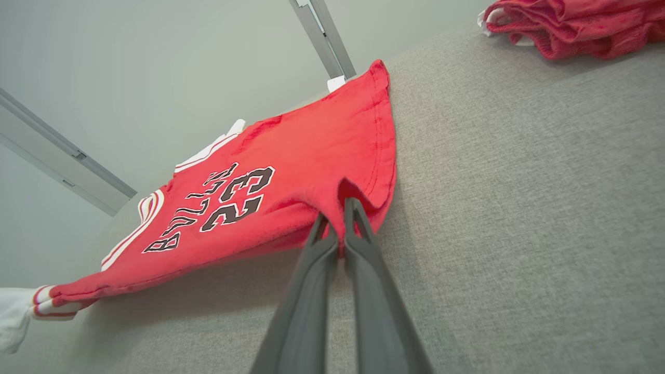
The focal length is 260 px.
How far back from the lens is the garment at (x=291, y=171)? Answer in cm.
25.3 cm
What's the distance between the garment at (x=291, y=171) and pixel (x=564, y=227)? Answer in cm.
20.6 cm
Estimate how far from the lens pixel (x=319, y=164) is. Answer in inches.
9.5 in
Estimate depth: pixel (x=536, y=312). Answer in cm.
11.8 cm
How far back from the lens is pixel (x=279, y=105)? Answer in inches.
30.0 in
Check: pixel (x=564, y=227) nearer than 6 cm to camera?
no
